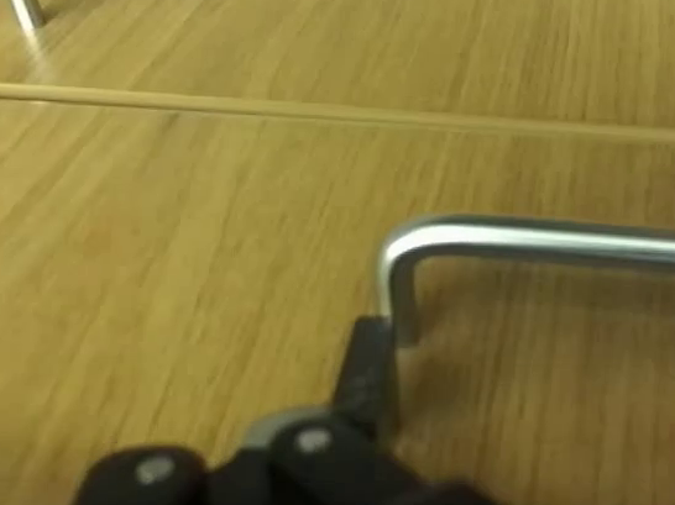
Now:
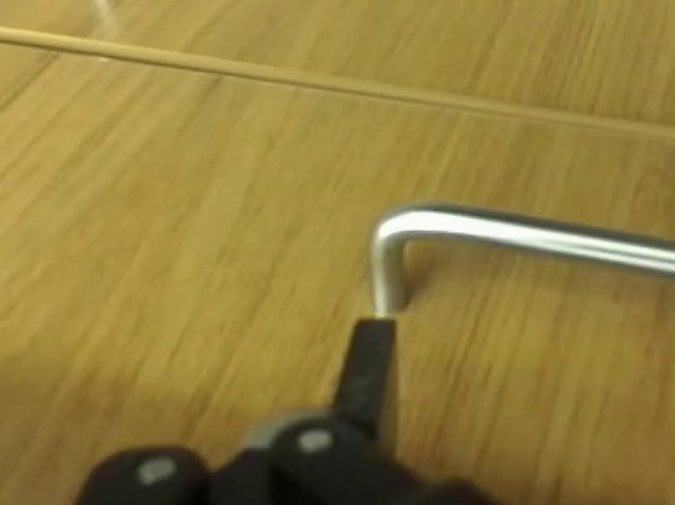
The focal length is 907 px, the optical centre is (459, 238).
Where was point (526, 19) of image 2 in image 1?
[497, 33]
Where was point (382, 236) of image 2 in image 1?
[390, 257]
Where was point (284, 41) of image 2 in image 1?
[243, 71]
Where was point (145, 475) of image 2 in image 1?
on the gripper
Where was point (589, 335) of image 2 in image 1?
[625, 350]
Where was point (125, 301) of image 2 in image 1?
[94, 360]
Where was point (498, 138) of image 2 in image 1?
[490, 153]
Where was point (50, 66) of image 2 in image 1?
out of view
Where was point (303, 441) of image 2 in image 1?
on the gripper
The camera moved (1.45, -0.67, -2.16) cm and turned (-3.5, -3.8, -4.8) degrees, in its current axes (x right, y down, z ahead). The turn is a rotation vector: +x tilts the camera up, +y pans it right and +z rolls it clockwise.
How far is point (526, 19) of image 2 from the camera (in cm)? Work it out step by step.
Same point in image 1: (497, 33)
Lens distortion: small
With the camera's turn undone = (497, 33) rotated by (3.5, 3.8, 4.8) degrees = (578, -21)
Parallax in x = 578 - 526 = 52 px
Pixels from centre = 578 - 459 = 119 px
Depth = (focal length * move right - pixels from centre * move ahead) / parallax = (907 * 1.45 - 119 * (-2.16)) / 52 = (1315.15 - (-257.04)) / 52 = 1572.19 / 52 = 30.2 cm
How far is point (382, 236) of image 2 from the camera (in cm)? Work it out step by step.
Same point in image 1: (390, 257)
Lens distortion: small
With the camera's turn undone = (390, 257) rotated by (3.5, 3.8, 4.8) degrees = (451, 198)
Parallax in x = 451 - 382 = 69 px
Pixels from centre = 451 - 459 = -8 px
Depth = (focal length * move right - pixels from centre * move ahead) / parallax = (907 * 1.45 - (-8) * (-2.16)) / 69 = (1315.15 - 17.28) / 69 = 1297.87 / 69 = 18.8 cm
